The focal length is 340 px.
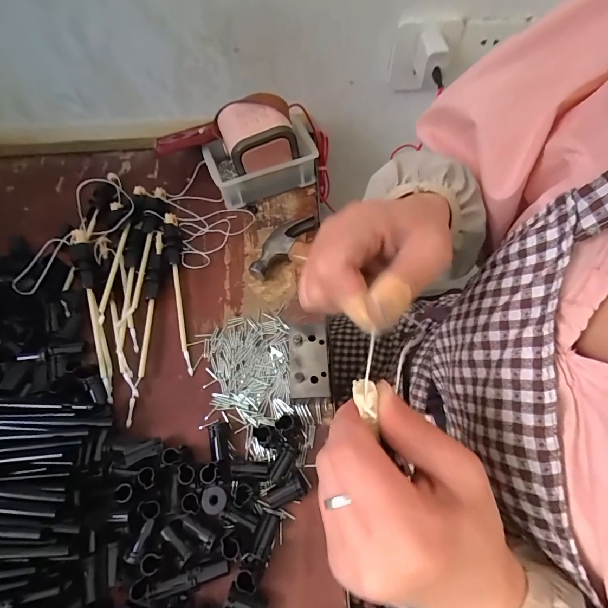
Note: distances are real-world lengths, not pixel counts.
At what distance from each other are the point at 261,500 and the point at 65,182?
1.809 feet

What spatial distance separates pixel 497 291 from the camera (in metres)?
0.224

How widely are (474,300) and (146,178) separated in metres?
0.507

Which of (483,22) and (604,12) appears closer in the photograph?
(604,12)

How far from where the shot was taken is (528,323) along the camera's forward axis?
198mm

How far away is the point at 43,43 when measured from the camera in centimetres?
47.0

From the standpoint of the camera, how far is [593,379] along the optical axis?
16.4 centimetres

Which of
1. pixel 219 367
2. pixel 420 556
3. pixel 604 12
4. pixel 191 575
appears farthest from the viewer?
pixel 219 367

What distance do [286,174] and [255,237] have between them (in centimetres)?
9.9

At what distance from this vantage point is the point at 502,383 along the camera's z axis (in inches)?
7.98

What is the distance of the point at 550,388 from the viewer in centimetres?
17.7

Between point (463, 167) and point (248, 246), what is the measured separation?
298 millimetres

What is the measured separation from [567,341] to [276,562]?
0.981 feet

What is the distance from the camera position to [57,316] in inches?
16.70

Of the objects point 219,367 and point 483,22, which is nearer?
point 219,367

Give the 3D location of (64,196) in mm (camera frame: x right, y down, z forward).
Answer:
(-362, -162, 520)

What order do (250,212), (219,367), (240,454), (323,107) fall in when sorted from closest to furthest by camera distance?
(240,454) → (219,367) → (250,212) → (323,107)

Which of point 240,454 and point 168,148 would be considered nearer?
point 240,454

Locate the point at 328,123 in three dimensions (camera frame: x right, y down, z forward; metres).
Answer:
(0.042, -0.316, 0.602)

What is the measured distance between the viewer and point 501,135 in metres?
0.233

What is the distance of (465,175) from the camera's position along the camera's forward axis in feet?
0.796

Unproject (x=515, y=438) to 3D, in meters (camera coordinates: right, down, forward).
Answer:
(0.117, 0.075, 0.191)

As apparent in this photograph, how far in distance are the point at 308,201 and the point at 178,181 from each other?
211 mm
